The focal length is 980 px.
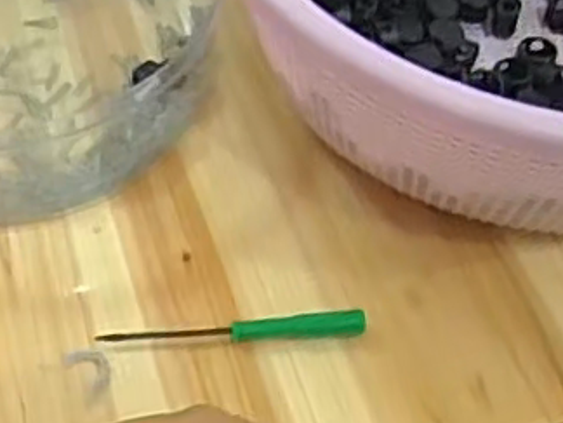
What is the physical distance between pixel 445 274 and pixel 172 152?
4.83 inches

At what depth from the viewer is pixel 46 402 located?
0.344m

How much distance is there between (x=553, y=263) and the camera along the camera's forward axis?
402 millimetres

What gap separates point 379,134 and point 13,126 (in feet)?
0.522

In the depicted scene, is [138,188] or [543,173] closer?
[543,173]

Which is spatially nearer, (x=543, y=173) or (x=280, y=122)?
(x=543, y=173)

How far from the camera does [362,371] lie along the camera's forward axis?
1.197 feet

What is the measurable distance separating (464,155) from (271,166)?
98 millimetres

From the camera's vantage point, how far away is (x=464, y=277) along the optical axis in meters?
0.395

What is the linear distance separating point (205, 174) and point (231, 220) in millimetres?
26

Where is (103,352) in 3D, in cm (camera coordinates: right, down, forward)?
(-6.6, 5.2, 35.8)

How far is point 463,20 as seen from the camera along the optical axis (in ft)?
1.545

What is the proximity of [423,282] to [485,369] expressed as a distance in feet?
0.137

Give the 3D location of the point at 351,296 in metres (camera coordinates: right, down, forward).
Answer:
(0.026, 0.033, 0.385)

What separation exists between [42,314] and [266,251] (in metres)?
0.092

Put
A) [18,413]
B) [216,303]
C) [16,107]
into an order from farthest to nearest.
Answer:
[16,107] → [216,303] → [18,413]

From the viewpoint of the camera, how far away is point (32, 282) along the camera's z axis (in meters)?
0.374

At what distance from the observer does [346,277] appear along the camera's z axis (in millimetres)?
390

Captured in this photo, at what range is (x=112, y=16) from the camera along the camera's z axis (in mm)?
463

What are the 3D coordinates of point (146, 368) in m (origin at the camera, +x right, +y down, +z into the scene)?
(-0.049, 0.057, 0.356)

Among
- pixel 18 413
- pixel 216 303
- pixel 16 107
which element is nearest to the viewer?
pixel 18 413

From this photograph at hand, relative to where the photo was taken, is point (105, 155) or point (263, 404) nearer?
point (263, 404)

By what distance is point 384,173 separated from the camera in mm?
383
